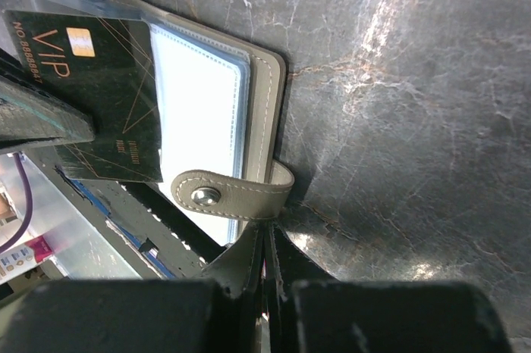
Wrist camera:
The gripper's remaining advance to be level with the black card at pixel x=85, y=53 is 47 millimetres.
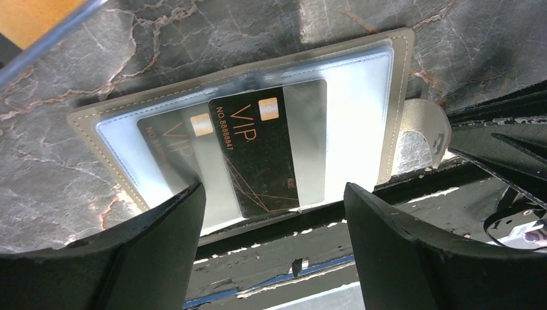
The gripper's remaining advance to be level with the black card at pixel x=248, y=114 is 17 millimetres.
